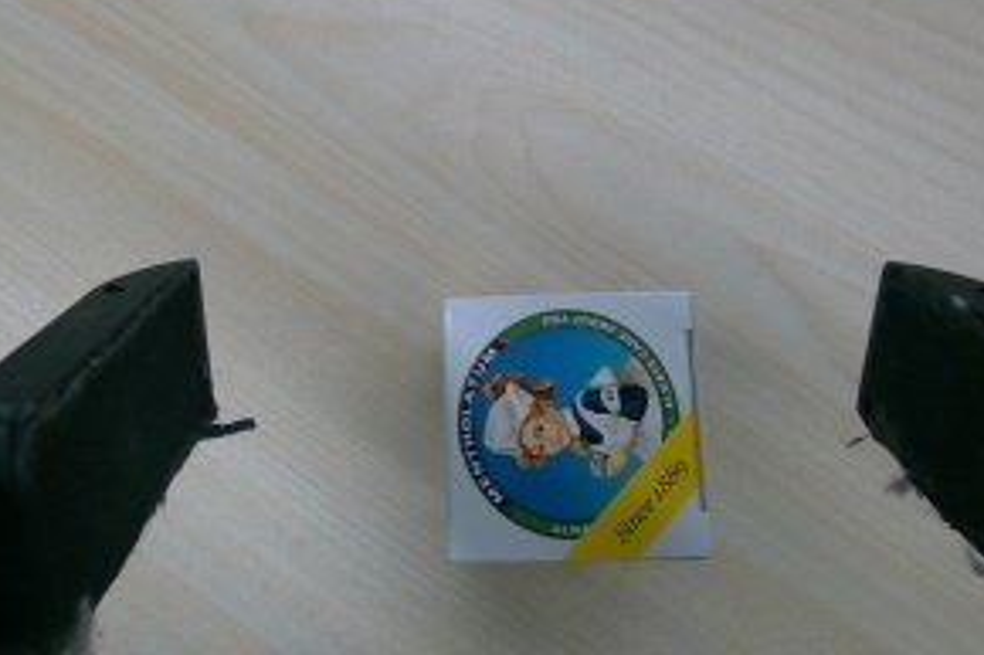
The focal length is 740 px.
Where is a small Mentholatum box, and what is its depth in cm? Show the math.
Location: (571, 405)
Opposite edges: (574, 297), (580, 558)
Size in pixels = √((580 − 574)² + (558 − 297)²) = 261 px
Real size ≈ 4.3 cm
Depth = focal length × real size / size in pixels = 740 × 4.3 / 261 = 12.2 cm
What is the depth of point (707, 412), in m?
0.188
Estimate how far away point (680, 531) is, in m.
0.121
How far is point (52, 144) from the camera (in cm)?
20.9
